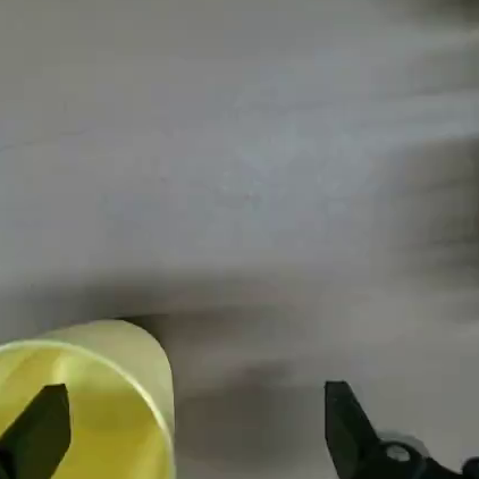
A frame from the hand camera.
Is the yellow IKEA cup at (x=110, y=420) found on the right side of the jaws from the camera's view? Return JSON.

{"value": false}

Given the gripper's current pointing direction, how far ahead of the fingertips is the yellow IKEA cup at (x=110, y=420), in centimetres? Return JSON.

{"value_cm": 3.9}

